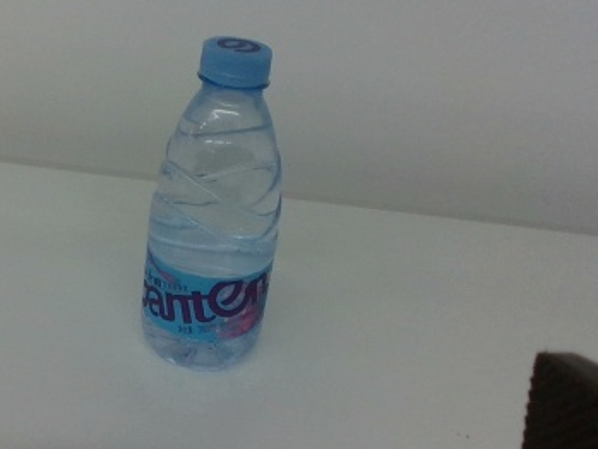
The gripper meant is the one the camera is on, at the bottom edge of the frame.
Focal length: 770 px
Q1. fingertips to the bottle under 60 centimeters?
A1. yes

